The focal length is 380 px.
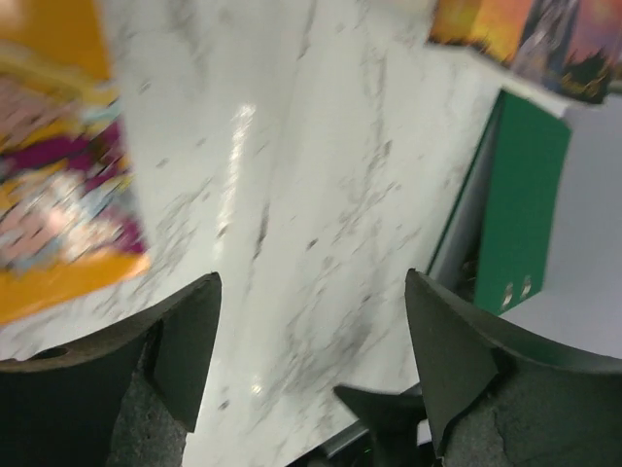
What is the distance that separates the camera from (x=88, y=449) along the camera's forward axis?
0.067 metres

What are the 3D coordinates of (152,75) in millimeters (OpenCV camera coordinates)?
(-75, -73, 172)

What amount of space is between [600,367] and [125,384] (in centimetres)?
8.6

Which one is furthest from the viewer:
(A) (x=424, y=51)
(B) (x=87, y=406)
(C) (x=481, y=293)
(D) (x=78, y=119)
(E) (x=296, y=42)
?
(C) (x=481, y=293)

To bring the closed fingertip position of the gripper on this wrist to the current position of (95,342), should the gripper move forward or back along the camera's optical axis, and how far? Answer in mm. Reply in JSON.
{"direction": "back", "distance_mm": 66}

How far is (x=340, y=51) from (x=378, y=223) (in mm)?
162

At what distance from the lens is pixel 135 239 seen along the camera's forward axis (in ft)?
0.606

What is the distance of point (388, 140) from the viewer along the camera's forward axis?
309 millimetres

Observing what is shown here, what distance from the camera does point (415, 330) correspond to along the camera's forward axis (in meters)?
0.134

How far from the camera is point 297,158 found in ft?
0.828

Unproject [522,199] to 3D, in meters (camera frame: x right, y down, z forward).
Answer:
(0.269, -0.046, 0.496)

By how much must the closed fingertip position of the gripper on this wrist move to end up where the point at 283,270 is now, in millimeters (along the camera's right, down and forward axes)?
(-24, 9, 143)

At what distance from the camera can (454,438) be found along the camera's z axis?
9.7 cm

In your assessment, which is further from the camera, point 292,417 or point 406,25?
point 292,417

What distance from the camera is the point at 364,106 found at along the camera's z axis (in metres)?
0.274

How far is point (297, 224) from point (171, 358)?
187mm

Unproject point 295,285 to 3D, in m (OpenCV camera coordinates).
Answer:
(-0.017, 0.041, 0.311)

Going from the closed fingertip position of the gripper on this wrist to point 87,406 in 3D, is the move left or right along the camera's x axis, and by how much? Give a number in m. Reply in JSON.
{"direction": "left", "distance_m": 0.037}

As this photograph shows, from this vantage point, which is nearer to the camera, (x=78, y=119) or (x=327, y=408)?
(x=78, y=119)

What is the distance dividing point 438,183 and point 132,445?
14.70 inches

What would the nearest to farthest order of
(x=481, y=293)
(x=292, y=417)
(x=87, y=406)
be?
(x=87, y=406) < (x=292, y=417) < (x=481, y=293)

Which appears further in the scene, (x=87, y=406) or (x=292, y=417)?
(x=292, y=417)

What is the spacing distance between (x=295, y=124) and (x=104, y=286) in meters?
0.142

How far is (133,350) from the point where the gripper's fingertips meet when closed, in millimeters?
79

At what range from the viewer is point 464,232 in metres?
0.487

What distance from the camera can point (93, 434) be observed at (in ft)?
0.217

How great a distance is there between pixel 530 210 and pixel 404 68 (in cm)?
35.0
